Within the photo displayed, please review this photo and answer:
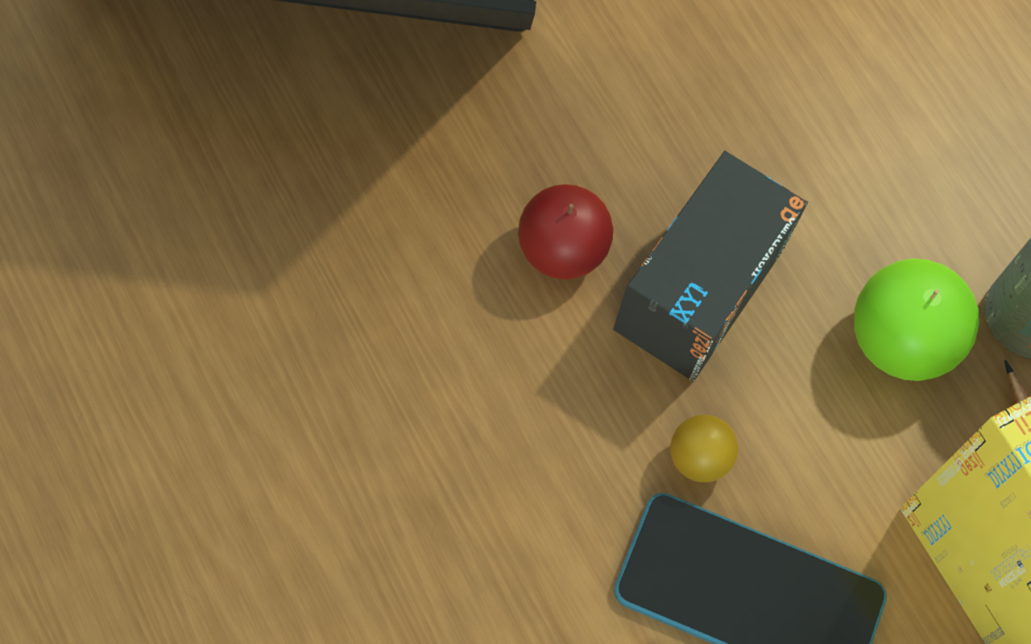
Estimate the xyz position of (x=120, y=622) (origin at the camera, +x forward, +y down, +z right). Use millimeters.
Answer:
(1019, 182, -240)

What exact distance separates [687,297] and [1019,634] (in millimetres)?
282

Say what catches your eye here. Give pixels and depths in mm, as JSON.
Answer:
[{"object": "phone", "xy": [741, 582], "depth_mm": 1046}]

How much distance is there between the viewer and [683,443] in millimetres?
1049

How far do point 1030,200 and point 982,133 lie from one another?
2.34 inches

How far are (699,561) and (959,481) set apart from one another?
169mm

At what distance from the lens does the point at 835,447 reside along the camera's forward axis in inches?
43.01

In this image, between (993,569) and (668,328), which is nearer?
(993,569)

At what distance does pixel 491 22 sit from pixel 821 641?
18.23 inches

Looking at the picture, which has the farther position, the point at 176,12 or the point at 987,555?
the point at 176,12

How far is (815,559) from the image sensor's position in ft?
3.459

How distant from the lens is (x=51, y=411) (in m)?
1.067

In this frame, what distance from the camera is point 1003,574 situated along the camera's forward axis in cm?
98.4

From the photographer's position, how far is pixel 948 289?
106.2cm

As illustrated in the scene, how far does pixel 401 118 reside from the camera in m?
1.164

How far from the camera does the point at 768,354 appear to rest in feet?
3.657

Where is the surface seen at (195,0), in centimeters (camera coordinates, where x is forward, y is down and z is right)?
(118.9, -22.8, -22.7)

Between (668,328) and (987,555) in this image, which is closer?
(987,555)
